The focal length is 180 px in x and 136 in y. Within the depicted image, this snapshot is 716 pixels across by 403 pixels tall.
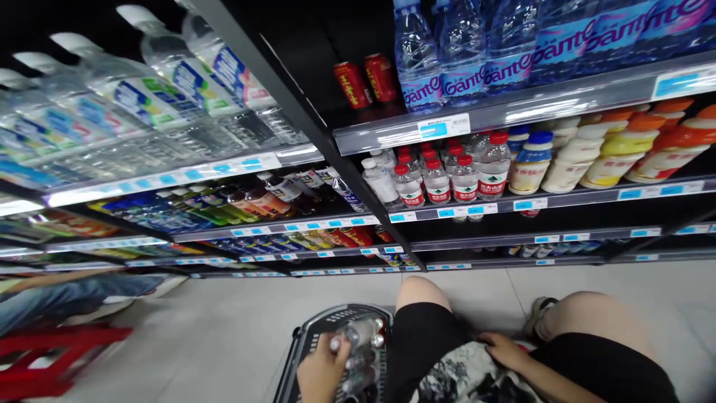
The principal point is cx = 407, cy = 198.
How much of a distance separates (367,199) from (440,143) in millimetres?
343

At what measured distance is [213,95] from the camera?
0.260 m

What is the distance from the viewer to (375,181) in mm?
416

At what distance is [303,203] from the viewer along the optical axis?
56.2 cm

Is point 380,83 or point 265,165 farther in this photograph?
point 380,83

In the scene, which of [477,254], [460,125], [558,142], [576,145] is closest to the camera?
[460,125]

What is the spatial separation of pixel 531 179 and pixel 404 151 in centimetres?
33.0

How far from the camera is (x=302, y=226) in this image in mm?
586

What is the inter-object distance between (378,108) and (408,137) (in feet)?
0.802

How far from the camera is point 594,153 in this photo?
346mm

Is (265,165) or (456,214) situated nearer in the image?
(265,165)

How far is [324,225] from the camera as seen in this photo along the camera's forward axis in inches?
22.47

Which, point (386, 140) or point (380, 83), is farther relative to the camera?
point (380, 83)

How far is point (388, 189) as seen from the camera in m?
0.434

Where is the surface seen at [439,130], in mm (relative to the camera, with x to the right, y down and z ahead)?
(51, -146, 287)

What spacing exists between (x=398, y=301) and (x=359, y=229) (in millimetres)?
353

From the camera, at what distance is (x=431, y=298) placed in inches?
23.52

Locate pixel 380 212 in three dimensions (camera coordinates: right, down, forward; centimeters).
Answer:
(-7.5, 4.8, 49.9)

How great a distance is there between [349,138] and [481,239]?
77.3cm

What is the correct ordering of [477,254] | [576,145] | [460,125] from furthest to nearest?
[477,254] → [576,145] → [460,125]

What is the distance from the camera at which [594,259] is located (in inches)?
35.65

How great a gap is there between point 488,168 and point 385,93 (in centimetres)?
35.4

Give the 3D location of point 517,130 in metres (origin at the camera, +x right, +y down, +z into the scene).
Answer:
(0.252, -0.209, 0.408)
